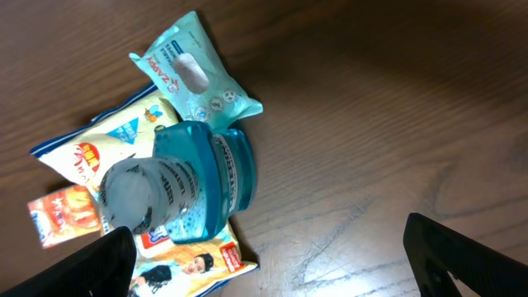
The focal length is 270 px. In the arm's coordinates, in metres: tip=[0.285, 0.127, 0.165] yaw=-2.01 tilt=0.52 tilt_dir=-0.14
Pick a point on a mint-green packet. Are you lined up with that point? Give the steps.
Mint-green packet: at (180, 62)
Spot straight below the gripper: (291, 193)
Gap right in the picture ≈ -0.103 m
Gap up in the picture ≈ 0.124 m
Picture right, in the arm's axes = (cos(yaw), sin(yaw)) = (cos(-2.01), sin(-2.01)) = (-0.425, -0.905)
Picture up, in the arm's axes = (-sin(yaw), cos(yaw)) = (0.905, -0.425)
Move = gap right · picture right + gap up · picture up = -0.103 · (-0.425, -0.905) + 0.124 · (0.905, -0.425) = (0.156, 0.041) m
Goal = tip + move = (0.285, 0.127) + (0.156, 0.041) = (0.441, 0.168) m
Length of the move = √(0.156² + 0.041²) = 0.161 m
Lined up (within 0.02 m)? 0.161 ≥ 0.02, so no
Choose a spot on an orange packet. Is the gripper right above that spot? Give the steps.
Orange packet: at (64, 218)
Spot straight below the gripper: (291, 193)
Gap right in the picture ≈ -0.232 m
Gap up in the picture ≈ -0.029 m
Picture right, in the arm's axes = (cos(yaw), sin(yaw)) = (cos(-2.01), sin(-2.01)) = (-0.425, -0.905)
Picture up, in the arm's axes = (-sin(yaw), cos(yaw)) = (0.905, -0.425)
Move = gap right · picture right + gap up · picture up = -0.232 · (-0.425, -0.905) + (-0.029) · (0.905, -0.425) = (0.072, 0.222) m
Goal = tip + move = (0.285, 0.127) + (0.072, 0.222) = (0.357, 0.349) m
Length of the move = √(0.072² + 0.222²) = 0.233 m
Lined up (within 0.02 m)? 0.233 ≥ 0.02, so no
